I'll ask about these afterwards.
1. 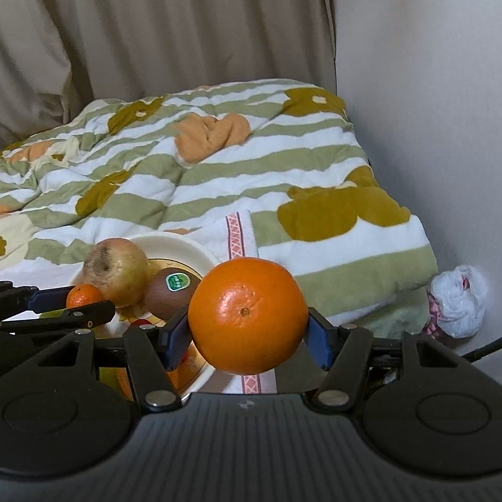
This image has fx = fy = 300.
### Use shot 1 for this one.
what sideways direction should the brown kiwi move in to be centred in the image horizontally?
right

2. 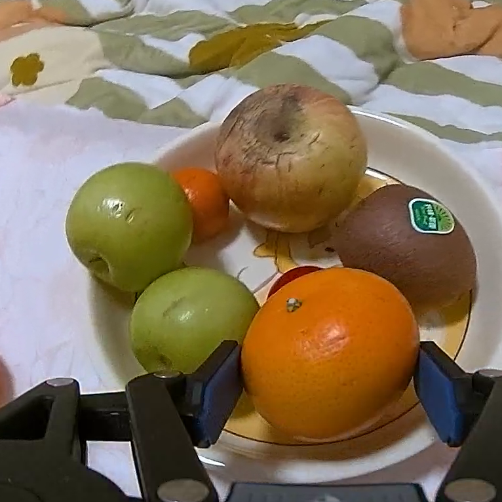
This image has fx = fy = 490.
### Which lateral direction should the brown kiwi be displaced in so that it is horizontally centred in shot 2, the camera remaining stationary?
left

